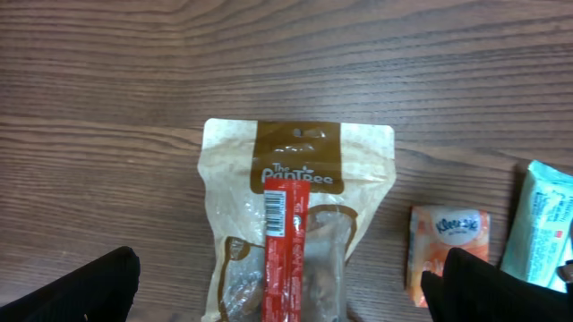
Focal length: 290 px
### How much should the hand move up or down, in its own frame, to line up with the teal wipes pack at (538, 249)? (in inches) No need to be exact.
You'd move 3 inches down.

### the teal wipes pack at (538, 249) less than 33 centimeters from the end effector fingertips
yes

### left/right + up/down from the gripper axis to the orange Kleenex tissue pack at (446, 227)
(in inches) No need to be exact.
You'd move 5 inches right and 3 inches down.

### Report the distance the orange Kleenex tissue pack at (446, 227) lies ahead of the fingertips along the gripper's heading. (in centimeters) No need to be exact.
It's 10 centimeters.

